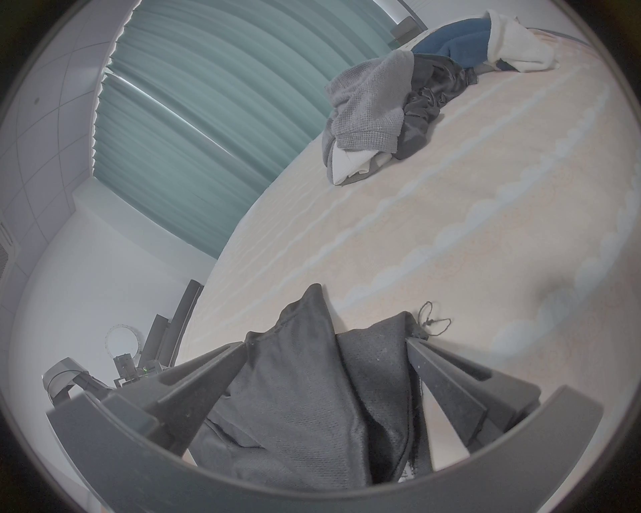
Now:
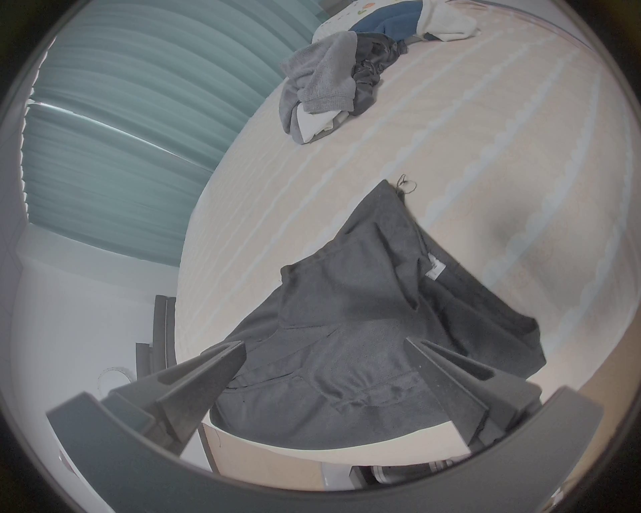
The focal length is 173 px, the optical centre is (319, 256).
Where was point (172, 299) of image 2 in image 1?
[202, 289]
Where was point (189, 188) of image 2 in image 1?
[245, 194]
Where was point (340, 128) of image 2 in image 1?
[378, 173]
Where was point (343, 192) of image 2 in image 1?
[348, 271]
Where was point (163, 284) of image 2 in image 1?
[201, 272]
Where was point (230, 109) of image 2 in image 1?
[295, 129]
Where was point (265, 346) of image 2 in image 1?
[225, 398]
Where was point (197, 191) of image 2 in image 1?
[252, 199]
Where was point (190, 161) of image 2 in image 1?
[251, 170]
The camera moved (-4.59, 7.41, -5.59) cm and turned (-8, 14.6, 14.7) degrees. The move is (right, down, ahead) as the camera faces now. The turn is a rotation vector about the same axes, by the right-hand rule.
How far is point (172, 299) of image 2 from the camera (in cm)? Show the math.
In image 1: (202, 289)
Lens distortion: too large to triangulate
Estimated depth: about 176.6 cm
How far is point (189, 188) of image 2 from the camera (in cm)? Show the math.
In image 1: (245, 194)
Lens distortion: too large to triangulate
Estimated depth: about 130.2 cm
